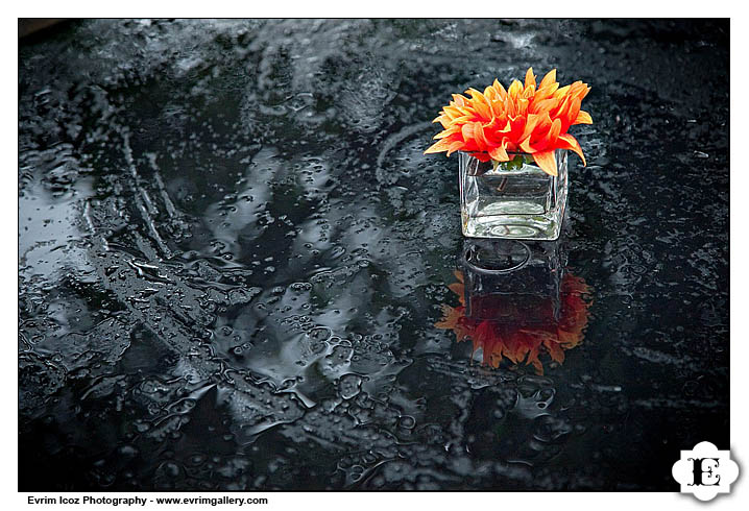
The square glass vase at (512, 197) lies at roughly 1.32 m from the camera.
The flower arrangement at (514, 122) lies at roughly 1.26 m from the camera.
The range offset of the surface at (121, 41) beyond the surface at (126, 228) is 0.27 m.
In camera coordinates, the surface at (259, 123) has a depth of 1.52 m.
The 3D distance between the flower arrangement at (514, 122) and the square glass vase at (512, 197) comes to 0.09 m.
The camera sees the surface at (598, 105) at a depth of 1.52 m.
